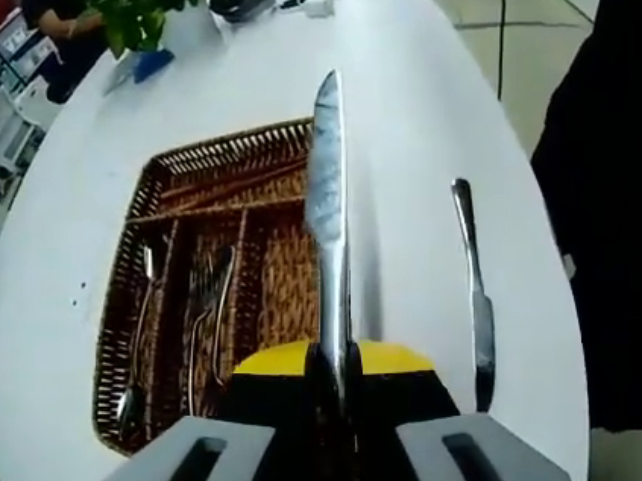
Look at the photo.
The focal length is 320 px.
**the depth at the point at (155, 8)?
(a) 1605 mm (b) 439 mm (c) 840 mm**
(b) 439 mm

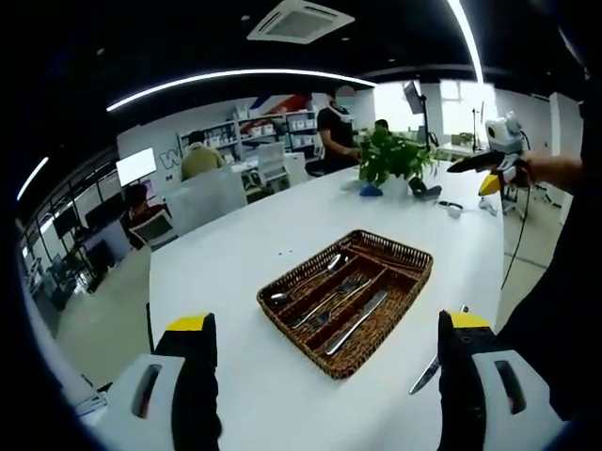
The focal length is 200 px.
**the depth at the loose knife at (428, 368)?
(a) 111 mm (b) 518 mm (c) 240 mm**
(c) 240 mm

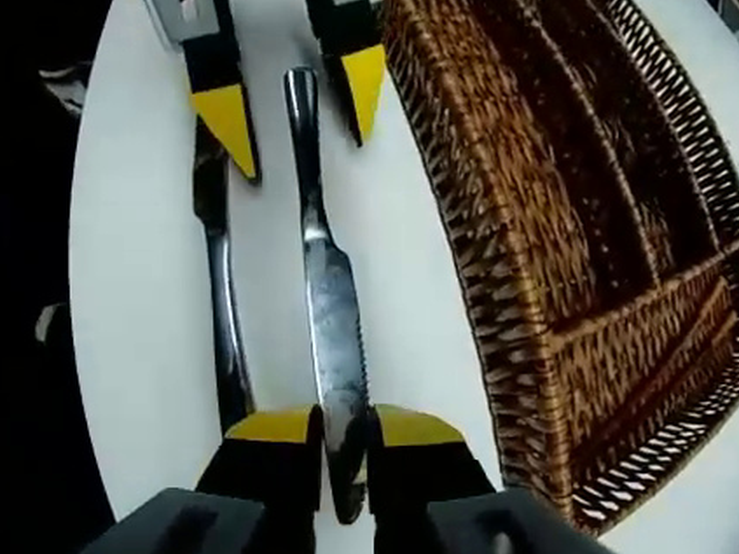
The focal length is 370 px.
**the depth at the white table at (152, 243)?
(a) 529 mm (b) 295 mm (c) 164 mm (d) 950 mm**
(c) 164 mm

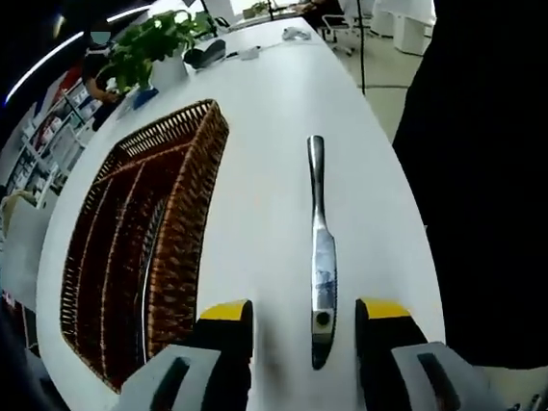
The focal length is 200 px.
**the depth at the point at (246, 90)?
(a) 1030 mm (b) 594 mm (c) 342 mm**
(c) 342 mm

